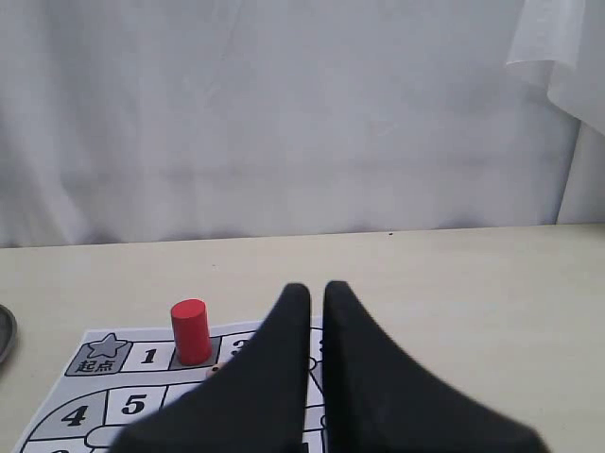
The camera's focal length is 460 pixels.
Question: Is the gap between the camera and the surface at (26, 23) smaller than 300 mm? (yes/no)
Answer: No

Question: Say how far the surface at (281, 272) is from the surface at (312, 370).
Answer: Approx. 202 mm

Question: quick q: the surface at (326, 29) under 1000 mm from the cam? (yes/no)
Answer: Yes

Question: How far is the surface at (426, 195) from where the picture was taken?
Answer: Approx. 728 mm

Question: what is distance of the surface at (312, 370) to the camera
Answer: Approx. 446 mm

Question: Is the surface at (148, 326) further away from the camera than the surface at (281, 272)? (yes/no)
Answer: No

